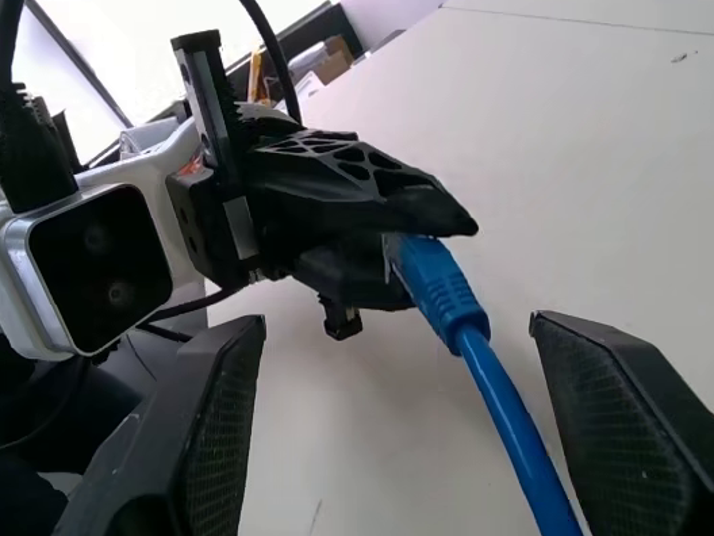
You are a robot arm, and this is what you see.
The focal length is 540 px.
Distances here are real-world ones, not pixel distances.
Between point (37, 238) and point (580, 53), how far is it? Roughly is fine. Tell me briefly.
Answer:
Somewhere around 39 cm.
What is the true 3D distance from point (194, 50) to point (227, 111)? Roughly is fine. Tell me briefly.
Answer:
Looks like 2 cm.
From the camera's point of view, is point (37, 238) more than 30 cm away?
Answer:
No
Could you work out the distance between point (10, 104) and point (713, 224)? Roughly is fine. Tell me briefly.
Answer:
Somewhere around 26 cm.
